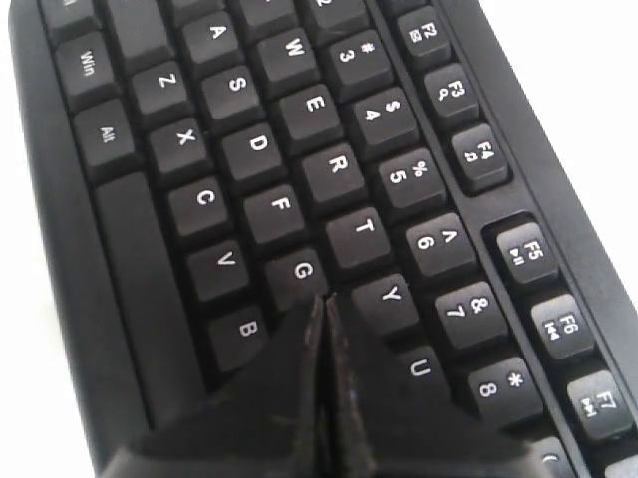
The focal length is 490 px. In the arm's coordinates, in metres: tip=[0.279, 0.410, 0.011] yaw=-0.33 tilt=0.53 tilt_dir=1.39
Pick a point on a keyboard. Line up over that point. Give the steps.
Keyboard: pixel (242, 158)
Where the gripper would land: (325, 354)
Gap right in the picture ≈ -0.024 m
Gap up in the picture ≈ 0.052 m
Picture right, in the arm's axes = (cos(yaw), sin(yaw)) = (cos(-0.33), sin(-0.33)) = (0.946, -0.324)
Picture up, in the arm's axes = (-sin(yaw), cos(yaw)) = (0.324, 0.946)
Move = gap right × picture right + gap up × picture up = -0.024 × (0.946, -0.324) + 0.052 × (0.324, 0.946) = (-0.006, 0.057) m
New position = tip + move = (0.279, 0.410) + (-0.006, 0.057) = (0.273, 0.467) m
Distance to move = √((-0.006)² + 0.057²) = 0.057 m
Lined up before moving (within 0.02 m)? 0.057 ≥ 0.02, so no
